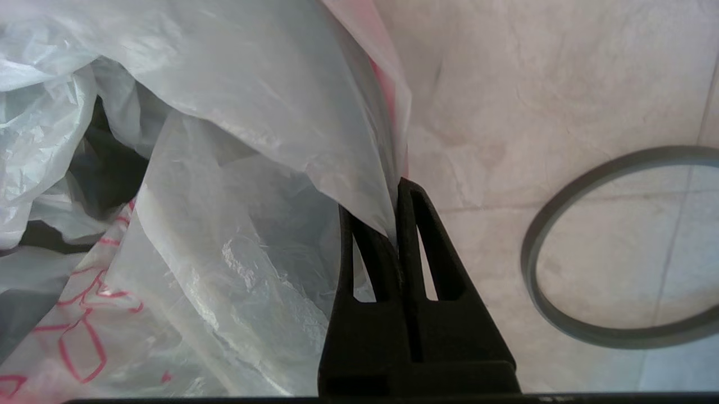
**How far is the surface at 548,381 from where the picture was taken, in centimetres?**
50.8

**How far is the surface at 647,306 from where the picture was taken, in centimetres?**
42.4

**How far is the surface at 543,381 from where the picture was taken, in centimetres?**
50.9

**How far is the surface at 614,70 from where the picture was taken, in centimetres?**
31.1

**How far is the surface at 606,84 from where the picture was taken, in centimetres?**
31.7

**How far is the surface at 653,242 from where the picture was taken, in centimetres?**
38.4

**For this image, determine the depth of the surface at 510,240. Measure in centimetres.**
41.1

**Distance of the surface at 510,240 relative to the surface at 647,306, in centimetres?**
18.7

